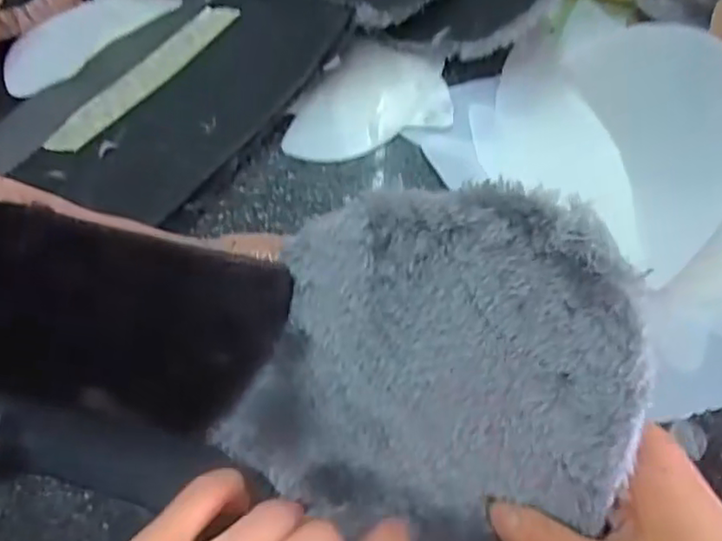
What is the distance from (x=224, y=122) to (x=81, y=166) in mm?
81

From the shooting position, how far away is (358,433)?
0.920 feet

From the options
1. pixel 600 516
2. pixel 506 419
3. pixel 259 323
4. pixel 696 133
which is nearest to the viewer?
pixel 600 516

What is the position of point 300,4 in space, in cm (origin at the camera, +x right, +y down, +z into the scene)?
(-3.6, -16.0, 38.9)

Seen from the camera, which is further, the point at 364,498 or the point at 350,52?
the point at 350,52

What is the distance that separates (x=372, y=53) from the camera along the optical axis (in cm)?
40.1

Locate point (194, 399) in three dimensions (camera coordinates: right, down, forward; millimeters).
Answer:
(-72, 56, 279)

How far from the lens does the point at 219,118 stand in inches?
14.44

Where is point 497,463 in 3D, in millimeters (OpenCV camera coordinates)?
(56, 79, 265)

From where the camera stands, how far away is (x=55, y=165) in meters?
0.351

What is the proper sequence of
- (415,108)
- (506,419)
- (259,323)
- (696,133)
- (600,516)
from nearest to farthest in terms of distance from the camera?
(600,516) → (506,419) → (259,323) → (696,133) → (415,108)

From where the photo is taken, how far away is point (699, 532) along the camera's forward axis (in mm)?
217

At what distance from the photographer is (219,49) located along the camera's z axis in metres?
0.385

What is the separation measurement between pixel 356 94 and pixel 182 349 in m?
0.197

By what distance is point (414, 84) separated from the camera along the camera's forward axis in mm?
395

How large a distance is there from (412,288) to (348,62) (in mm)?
189

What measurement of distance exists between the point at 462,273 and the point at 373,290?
0.136 feet

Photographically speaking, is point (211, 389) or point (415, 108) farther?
point (415, 108)

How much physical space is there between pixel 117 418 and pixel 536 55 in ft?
1.033

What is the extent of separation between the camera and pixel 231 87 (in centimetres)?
37.4

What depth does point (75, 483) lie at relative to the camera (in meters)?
0.293

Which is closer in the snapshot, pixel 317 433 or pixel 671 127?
pixel 317 433

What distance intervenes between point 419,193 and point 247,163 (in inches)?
5.52
